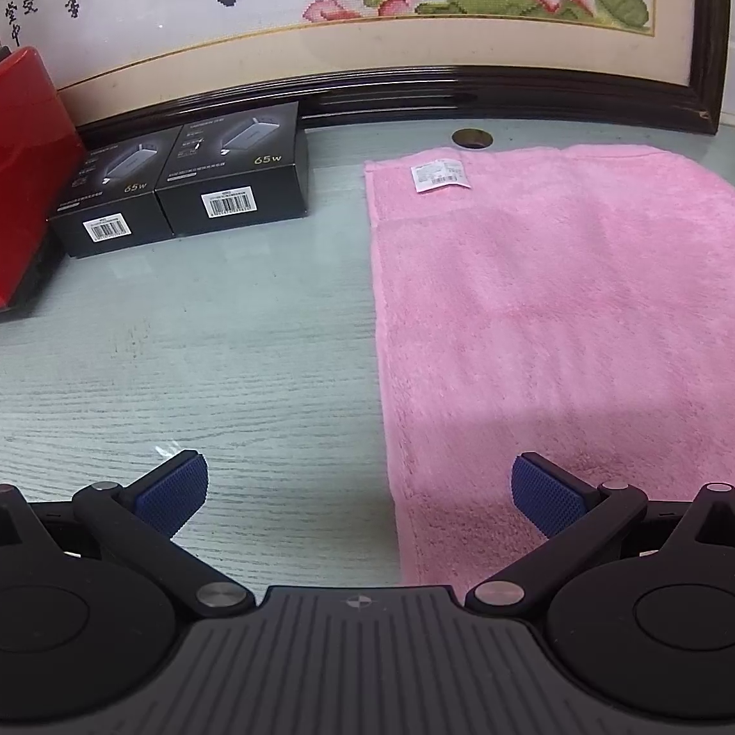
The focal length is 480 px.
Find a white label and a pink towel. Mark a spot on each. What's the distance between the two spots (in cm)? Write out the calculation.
White label: at (439, 174), depth ≈ 33.7 cm
Pink towel: at (604, 331), depth ≈ 24.5 cm
Difference across the image ≈ 14.3 cm
Depth difference = 33.7 - 24.5 = 9.2 cm
Straight-line distance = sqrt(difference across the image^2 + depth difference^2) = sqrt(14.3^2 + 9.2^2) = 17.0 cm
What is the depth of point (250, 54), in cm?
37.1
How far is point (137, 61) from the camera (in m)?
0.37
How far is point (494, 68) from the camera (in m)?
0.37
